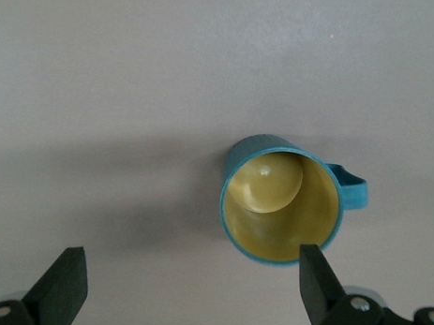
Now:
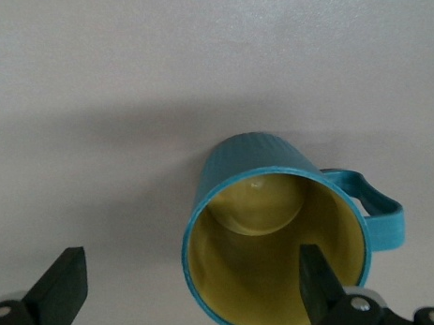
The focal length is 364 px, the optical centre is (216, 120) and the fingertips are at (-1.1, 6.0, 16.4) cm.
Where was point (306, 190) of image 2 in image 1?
[303, 171]
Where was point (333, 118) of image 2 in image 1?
[322, 125]
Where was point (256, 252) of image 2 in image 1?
[265, 221]
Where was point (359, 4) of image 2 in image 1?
[342, 44]
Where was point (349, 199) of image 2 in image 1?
[332, 175]
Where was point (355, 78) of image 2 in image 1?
[339, 97]
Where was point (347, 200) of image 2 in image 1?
[331, 176]
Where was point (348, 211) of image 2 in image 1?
[331, 185]
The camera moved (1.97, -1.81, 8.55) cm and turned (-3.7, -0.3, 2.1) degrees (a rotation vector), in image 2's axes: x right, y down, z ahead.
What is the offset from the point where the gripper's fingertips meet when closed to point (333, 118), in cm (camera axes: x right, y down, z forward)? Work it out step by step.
In image 1: (322, 125)
Lens distortion: small
With the camera's turn undone = (322, 125) rotated by (3.7, 0.3, -2.1) degrees = (324, 98)
Parallax in y = 98 - 118 = -20 px
Pixels from centre = 98 - 120 = -22 px
Depth = (focal length * move down - pixels from centre * move ahead) / parallax = (364 * (-1.81) - (-22) * 8.55) / (-20) = (-658.84 - (-188.1)) / (-20) = -470.74 / (-20) = 23.5 cm
Right of the camera = (x - centre x) * depth / focal length = (333 - 216) * 23.5 / 364 = 7.6 cm
Down from the camera = (y - centre y) * depth / focal length = (118 - 120) * 23.5 / 364 = -0.1 cm
From the fingertips = (right, down, depth) - fingertips = (7.6, -0.1, 23.5) - (-1.1, 6.0, 16.4) = (8.7, -6.1, 7.1) cm
Would closing now pinch that exact spot? no
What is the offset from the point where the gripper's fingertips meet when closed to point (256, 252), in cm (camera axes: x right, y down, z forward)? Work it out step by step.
In image 1: (265, 221)
Lens distortion: small
With the camera's turn undone = (265, 221) rotated by (3.7, 0.3, -2.1) degrees = (269, 194)
Parallax in y = 194 - 252 = -58 px
Pixels from centre = 194 - 120 = 74 px
Depth = (focal length * move down - pixels from centre * move ahead) / parallax = (364 * (-1.81) - 74 * 8.55) / (-58) = (-658.84 - 632.7) / (-58) = -1291.54 / (-58) = 22.3 cm
Right of the camera = (x - centre x) * depth / focal length = (256 - 216) * 22.3 / 364 = 2.5 cm
Down from the camera = (y - centre y) * depth / focal length = (252 - 120) * 22.3 / 364 = 8.1 cm
From the fingertips = (right, down, depth) - fingertips = (2.5, 8.1, 22.3) - (-1.1, 6.0, 16.4) = (3.6, 2.1, 5.9) cm
Would closing now pinch that exact spot? no
